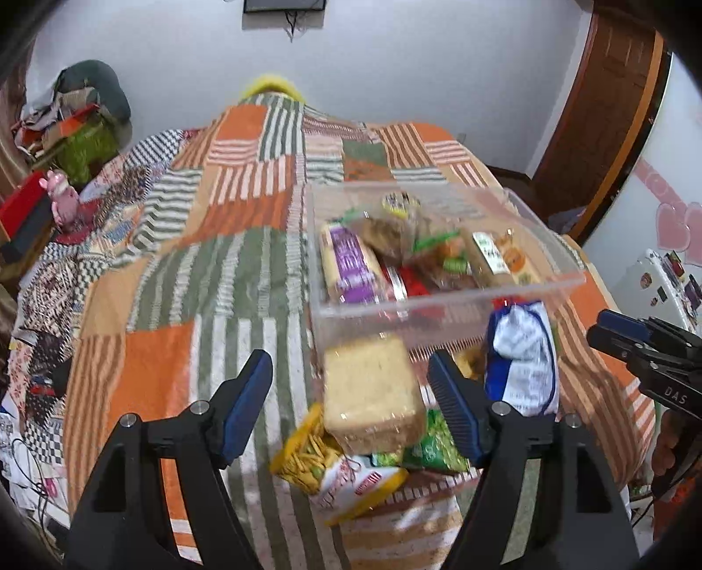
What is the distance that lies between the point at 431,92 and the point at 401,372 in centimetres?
174.4

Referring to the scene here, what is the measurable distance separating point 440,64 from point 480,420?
1.789 m

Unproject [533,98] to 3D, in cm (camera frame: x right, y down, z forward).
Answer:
(137.0, -140.0, 131.0)

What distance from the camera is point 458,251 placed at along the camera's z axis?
244 mm

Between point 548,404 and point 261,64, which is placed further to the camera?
point 261,64

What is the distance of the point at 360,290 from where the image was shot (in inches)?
7.83

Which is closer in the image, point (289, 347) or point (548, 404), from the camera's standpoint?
point (548, 404)

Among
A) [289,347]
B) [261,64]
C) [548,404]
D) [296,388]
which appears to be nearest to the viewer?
[548,404]

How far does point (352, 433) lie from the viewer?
129 mm

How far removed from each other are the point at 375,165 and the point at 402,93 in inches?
45.95

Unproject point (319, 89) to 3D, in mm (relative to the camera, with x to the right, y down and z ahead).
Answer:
(-175, -1075, 1197)

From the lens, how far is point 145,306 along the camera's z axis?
0.791 ft

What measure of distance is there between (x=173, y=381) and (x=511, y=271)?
345 mm

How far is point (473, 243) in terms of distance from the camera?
26.6 centimetres

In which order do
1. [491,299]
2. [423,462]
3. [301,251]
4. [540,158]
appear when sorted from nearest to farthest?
[423,462]
[491,299]
[301,251]
[540,158]

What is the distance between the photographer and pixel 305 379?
0.203 meters

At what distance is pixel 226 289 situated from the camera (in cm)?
24.5

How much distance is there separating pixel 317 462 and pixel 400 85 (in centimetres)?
171.3

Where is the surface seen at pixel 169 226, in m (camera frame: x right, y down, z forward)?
(-0.317, -0.102, 0.387)

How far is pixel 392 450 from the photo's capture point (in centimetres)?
13.9

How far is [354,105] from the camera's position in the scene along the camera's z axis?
4.324ft

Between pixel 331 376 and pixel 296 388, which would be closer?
pixel 331 376

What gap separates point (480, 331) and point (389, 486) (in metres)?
0.150
